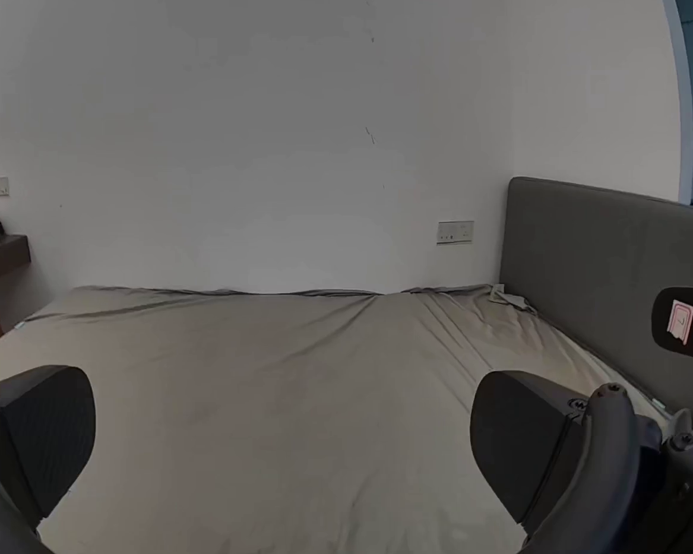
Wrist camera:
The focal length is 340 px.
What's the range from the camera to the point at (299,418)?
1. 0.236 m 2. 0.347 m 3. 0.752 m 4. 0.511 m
3.

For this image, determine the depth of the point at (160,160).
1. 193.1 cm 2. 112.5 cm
2.

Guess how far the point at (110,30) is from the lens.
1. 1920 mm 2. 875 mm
2.

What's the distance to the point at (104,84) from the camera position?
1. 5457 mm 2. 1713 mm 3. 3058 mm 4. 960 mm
4.

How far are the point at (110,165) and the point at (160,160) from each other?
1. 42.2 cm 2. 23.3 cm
2.

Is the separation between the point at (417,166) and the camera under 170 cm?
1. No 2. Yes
2.

